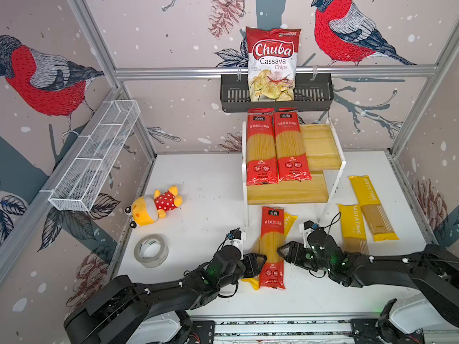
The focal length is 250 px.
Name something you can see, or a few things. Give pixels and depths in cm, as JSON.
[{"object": "black hanging wire basket", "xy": [313, 92], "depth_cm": 96.3}, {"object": "clear tape roll", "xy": [151, 250], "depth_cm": 91.1}, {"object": "aluminium base rail", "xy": [189, 343], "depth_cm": 73.0}, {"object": "yellow plush toy", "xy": [144, 210], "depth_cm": 94.5}, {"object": "Chuba cassava chips bag", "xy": [272, 53], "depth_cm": 85.4}]
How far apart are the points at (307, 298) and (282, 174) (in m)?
0.42
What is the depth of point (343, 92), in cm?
104.2
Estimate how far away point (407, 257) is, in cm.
52.8
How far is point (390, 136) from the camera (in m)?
1.23
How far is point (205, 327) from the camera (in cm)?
75.4
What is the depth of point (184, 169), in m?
1.22
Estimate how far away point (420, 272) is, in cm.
46.6
